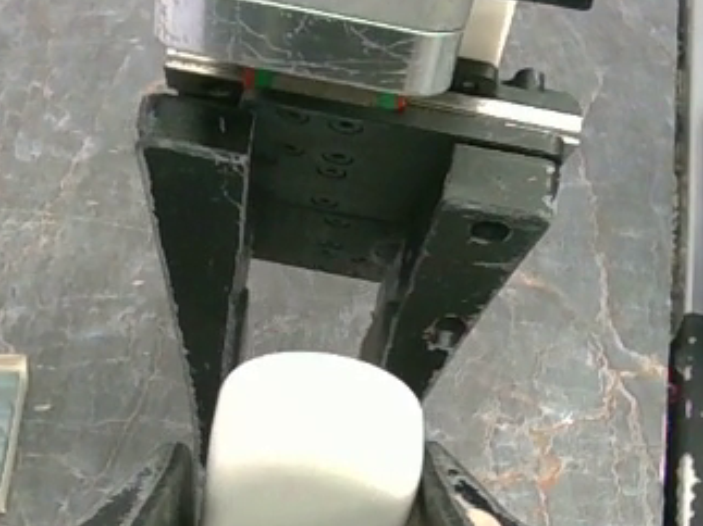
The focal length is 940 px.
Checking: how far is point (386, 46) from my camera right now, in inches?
About 5.3 in from the camera.
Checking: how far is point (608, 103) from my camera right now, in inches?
About 20.5 in from the camera.
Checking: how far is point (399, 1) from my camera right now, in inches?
About 5.1 in from the camera.
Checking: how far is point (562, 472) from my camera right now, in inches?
About 13.3 in from the camera.
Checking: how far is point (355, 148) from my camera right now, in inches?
About 7.2 in from the camera.
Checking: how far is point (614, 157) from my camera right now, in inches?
About 19.1 in from the camera.
